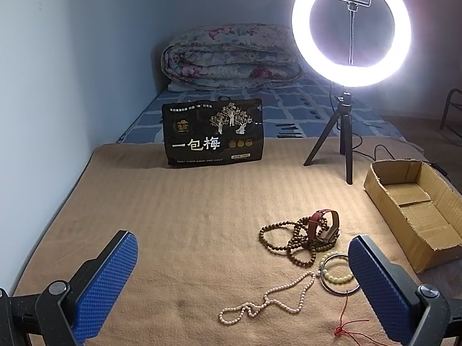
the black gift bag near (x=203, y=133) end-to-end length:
9.3 inches.
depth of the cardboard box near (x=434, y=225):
15.8 inches.
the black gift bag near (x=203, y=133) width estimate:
6.0 inches.
